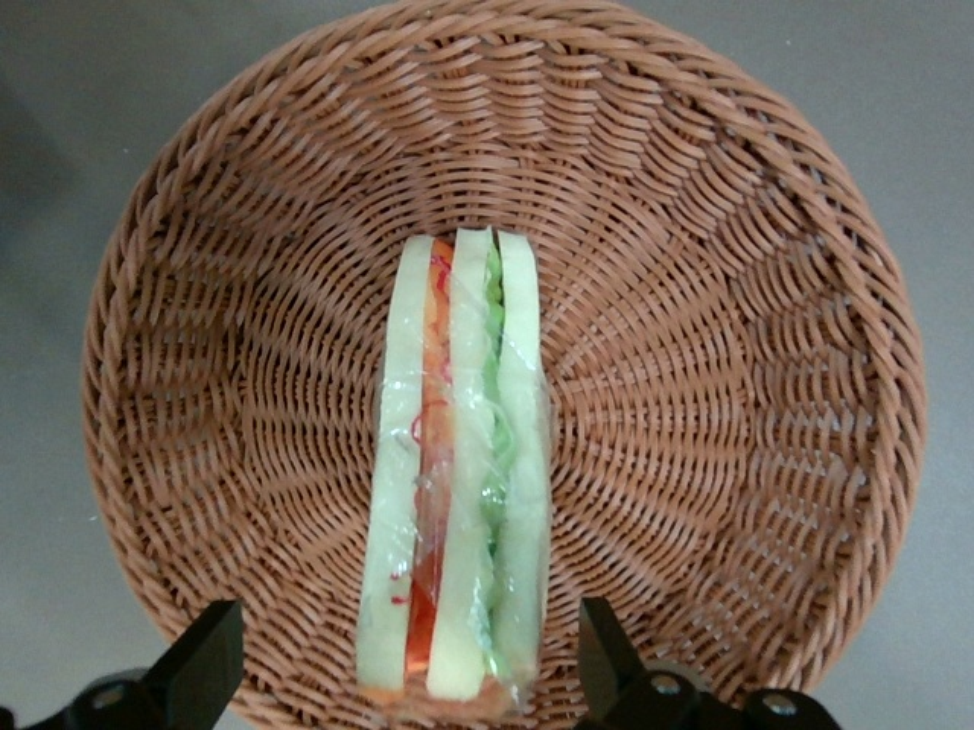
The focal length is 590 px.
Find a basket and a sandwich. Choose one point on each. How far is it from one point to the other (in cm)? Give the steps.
Basket: pixel (731, 380), depth ~ 23.5 cm
Sandwich: pixel (457, 487), depth ~ 15.9 cm
Difference in the image plane ~ 10.9 cm
Depth difference = 23.5 - 15.9 = 7.6 cm
Distance = sqrt(difference in the image plane**2 + depth difference**2) = sqrt(10.9**2 + 7.6**2) = 13.3 cm
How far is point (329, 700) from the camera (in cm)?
24.3
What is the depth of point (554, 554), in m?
0.26
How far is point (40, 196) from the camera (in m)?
0.26
